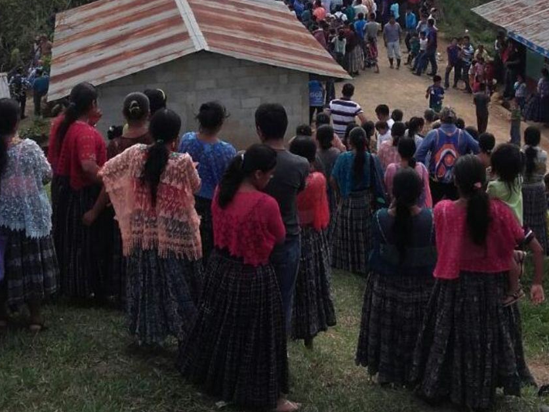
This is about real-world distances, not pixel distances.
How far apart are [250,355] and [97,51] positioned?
899 cm

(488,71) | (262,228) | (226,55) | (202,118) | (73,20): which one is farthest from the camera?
(488,71)

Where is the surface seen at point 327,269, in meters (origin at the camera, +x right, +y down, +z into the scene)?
(0.36, 0.43, 6.02)

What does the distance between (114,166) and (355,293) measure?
3309 millimetres

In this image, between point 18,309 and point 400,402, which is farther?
point 18,309

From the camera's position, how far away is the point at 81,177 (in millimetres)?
5895

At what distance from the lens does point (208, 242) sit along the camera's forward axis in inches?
235

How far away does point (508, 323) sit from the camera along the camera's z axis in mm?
4903

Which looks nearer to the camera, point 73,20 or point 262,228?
point 262,228

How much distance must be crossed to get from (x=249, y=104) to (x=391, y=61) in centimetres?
891

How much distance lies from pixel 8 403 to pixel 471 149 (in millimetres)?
4989

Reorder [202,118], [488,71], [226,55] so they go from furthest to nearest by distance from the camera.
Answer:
[488,71] > [226,55] > [202,118]

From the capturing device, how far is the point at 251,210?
4598 mm

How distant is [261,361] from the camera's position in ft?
15.6

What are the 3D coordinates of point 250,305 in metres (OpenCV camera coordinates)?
(-0.12, 0.52, 4.70)

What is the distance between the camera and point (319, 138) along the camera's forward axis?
782 centimetres

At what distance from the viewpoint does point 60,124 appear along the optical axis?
232 inches

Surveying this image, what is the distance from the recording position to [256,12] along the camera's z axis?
15.4 meters

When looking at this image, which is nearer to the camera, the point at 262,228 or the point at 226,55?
the point at 262,228

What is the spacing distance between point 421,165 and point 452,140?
42.2 inches

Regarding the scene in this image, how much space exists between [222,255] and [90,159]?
1.42 m

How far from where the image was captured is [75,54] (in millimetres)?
13082

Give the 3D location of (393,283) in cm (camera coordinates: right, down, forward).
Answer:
(69, 45, 522)
